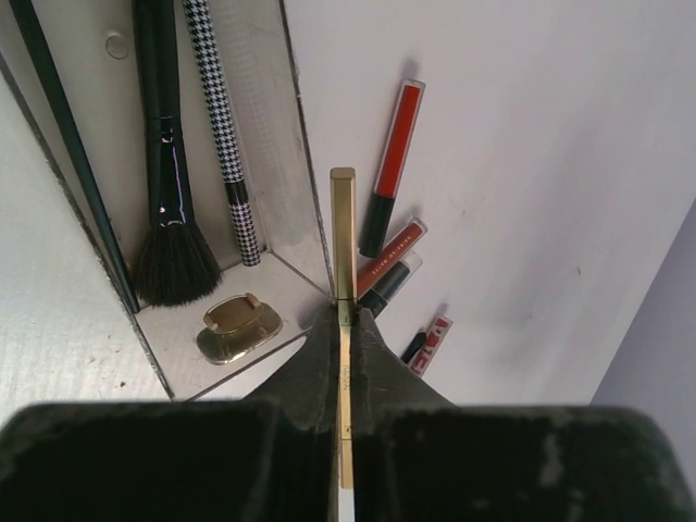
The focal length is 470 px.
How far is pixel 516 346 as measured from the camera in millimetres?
480

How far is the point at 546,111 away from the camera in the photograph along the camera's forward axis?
353 millimetres

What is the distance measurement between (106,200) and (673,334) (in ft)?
2.550

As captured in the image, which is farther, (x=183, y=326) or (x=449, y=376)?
(x=449, y=376)

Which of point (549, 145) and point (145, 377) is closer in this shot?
point (145, 377)

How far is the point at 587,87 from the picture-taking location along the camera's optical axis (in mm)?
374

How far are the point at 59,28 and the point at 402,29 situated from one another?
6.32 inches

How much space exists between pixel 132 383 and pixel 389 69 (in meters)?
0.211

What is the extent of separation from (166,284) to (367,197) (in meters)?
0.124

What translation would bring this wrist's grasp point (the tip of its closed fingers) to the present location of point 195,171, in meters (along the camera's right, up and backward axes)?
(-0.067, 0.058, -0.056)

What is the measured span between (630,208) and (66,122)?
0.545 meters

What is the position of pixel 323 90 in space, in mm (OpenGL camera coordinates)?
(-12, 85, -233)

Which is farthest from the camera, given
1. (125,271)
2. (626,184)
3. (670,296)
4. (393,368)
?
(670,296)

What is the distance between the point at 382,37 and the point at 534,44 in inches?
5.32

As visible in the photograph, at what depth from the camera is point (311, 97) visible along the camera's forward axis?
231 millimetres

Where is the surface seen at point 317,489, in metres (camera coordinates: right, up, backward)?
(-0.004, -0.027, -0.055)

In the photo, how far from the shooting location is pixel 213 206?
0.218 m

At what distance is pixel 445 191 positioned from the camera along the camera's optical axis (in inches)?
12.53

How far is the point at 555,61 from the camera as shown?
33.5cm

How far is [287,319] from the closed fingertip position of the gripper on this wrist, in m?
0.135

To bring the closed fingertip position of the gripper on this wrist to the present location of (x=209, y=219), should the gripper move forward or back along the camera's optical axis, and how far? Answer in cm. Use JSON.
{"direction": "forward", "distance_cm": 7.0}

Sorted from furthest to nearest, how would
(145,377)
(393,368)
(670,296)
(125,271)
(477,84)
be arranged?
1. (670,296)
2. (477,84)
3. (145,377)
4. (125,271)
5. (393,368)

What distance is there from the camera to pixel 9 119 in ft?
0.536

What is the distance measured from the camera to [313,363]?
0.319 ft

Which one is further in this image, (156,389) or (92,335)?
(156,389)

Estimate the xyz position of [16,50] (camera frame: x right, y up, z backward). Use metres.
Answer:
(-0.112, 0.071, -0.158)

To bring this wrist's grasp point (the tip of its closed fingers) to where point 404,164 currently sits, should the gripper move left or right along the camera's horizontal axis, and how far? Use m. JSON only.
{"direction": "right", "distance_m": 0.033}
